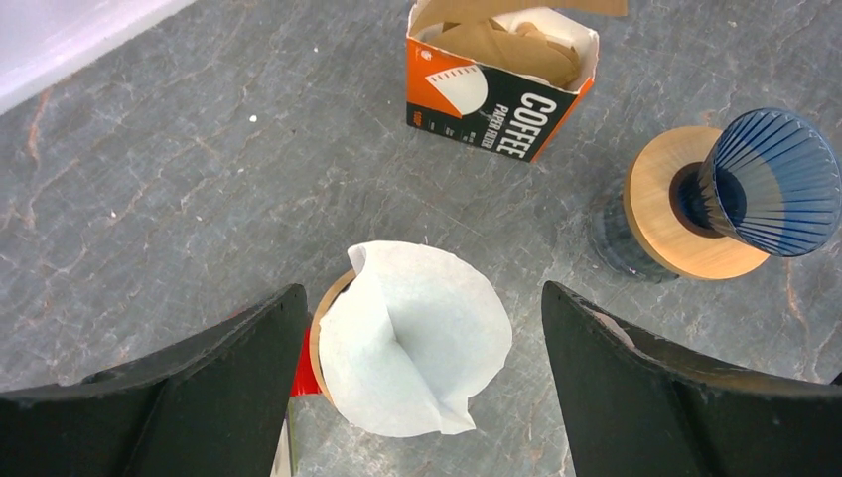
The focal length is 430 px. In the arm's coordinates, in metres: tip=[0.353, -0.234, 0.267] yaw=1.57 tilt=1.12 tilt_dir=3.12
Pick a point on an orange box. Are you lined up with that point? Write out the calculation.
Orange box: at (495, 108)
Spot straight below the gripper: (415, 318)
Error right in the picture: about 0.067 m
Error up in the picture: about 0.171 m
Picture right, in the arm's axes = (cos(yaw), sin(yaw)) = (cos(1.57), sin(1.57)) = (0.001, 1.000)
Picture up, in the arm's axes = (-sin(yaw), cos(yaw)) = (-1.000, 0.001)
Move = error right * picture right + error up * picture up = 0.067 * (0.001, 1.000) + 0.171 * (-1.000, 0.001) = (-0.171, 0.067) m
New position = tip + move = (0.353, -0.234) + (-0.171, 0.067) = (0.182, -0.167) m
Distance to move = sqrt((-0.171)^2 + 0.067^2) = 0.184 m
Lined up (within 0.02 m)? 0.184 >= 0.02, so no
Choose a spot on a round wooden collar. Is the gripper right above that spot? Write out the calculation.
Round wooden collar: at (703, 255)
Spot straight below the gripper: (415, 318)
Error right in the picture: about 0.210 m
Error up in the picture: about 0.044 m
Picture right, in the arm's axes = (cos(yaw), sin(yaw)) = (cos(1.57), sin(1.57)) = (0.001, 1.000)
Picture up, in the arm's axes = (-sin(yaw), cos(yaw)) = (-1.000, 0.001)
Move = error right * picture right + error up * picture up = 0.210 * (0.001, 1.000) + 0.044 * (-1.000, 0.001) = (-0.044, 0.210) m
New position = tip + move = (0.353, -0.234) + (-0.044, 0.210) = (0.309, -0.024) m
Distance to move = sqrt((-0.044)^2 + 0.210^2) = 0.215 m
Lined up (within 0.02 m)? 0.215 >= 0.02, so no
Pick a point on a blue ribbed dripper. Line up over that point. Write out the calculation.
Blue ribbed dripper: at (762, 196)
Spot straight below the gripper: (415, 318)
Error right in the picture: about 0.251 m
Error up in the picture: about 0.086 m
Picture right, in the arm's axes = (cos(yaw), sin(yaw)) = (cos(1.57), sin(1.57)) = (0.001, 1.000)
Picture up, in the arm's axes = (-sin(yaw), cos(yaw)) = (-1.000, 0.001)
Move = error right * picture right + error up * picture up = 0.251 * (0.001, 1.000) + 0.086 * (-1.000, 0.001) = (-0.086, 0.251) m
New position = tip + move = (0.353, -0.234) + (-0.086, 0.251) = (0.267, 0.017) m
Distance to move = sqrt((-0.086)^2 + 0.251^2) = 0.265 m
Lined up already (within 0.02 m)? 0.265 >= 0.02, so no
